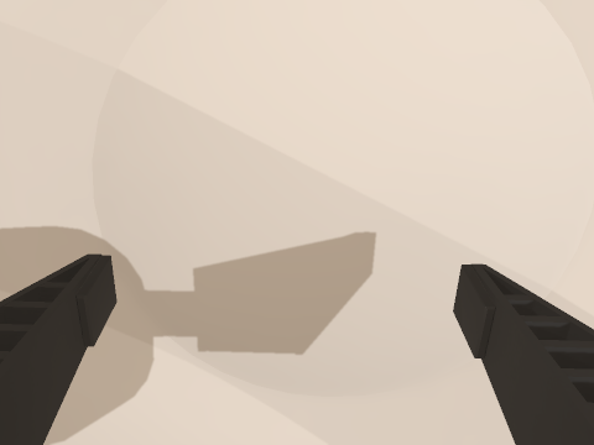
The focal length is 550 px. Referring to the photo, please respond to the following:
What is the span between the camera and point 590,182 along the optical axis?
162 millimetres

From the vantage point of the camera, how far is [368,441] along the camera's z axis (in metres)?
0.20

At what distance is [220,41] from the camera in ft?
0.47

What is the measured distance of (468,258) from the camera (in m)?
0.17

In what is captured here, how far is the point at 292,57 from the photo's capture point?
5.71 inches

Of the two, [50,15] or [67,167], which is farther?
[67,167]

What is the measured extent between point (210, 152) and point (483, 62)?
7.7cm

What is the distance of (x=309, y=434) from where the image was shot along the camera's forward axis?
197 millimetres

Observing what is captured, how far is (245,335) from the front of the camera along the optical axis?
0.18m

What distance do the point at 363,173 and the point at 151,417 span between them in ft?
0.36

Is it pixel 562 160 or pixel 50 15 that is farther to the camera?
pixel 562 160

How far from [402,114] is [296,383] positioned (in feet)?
0.33

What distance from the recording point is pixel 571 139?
15.6 cm

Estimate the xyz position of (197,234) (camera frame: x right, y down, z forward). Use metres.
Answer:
(-0.030, 0.004, 0.167)

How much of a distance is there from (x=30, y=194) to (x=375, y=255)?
0.10 metres

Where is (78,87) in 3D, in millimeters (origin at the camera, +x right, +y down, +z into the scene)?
(-58, -36, 145)

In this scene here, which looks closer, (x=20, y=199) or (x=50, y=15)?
(x=50, y=15)
